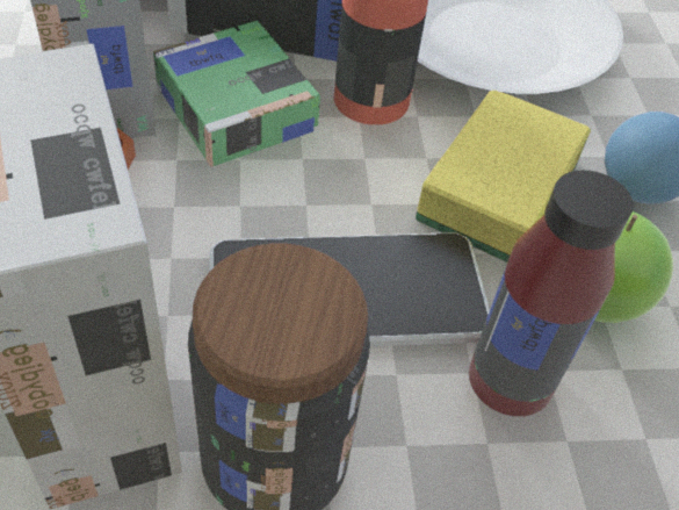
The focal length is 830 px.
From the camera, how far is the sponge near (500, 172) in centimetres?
47.5 centimetres.
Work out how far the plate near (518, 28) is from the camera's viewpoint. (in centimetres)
61.0 centimetres.
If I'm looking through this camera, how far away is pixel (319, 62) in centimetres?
57.6 centimetres.
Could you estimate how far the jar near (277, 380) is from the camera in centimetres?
27.6 centimetres.
